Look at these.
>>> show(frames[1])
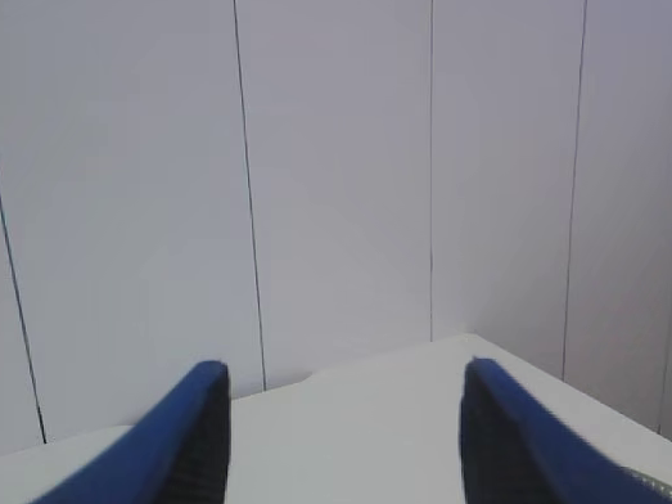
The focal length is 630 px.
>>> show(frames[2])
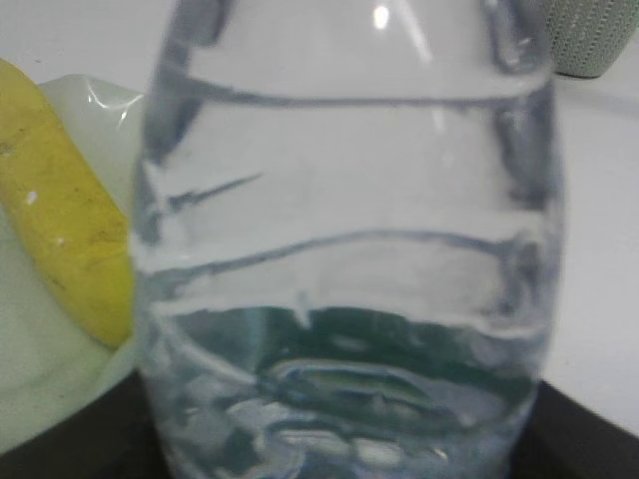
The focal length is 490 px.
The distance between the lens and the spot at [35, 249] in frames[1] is 104 centimetres.
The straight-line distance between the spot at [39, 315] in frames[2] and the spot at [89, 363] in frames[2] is 4 centimetres.
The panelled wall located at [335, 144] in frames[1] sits 122 centimetres from the camera.
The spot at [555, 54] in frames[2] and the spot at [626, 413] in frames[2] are 40 centimetres apart.
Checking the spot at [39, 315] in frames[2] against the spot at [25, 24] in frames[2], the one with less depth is the spot at [39, 315] in frames[2].
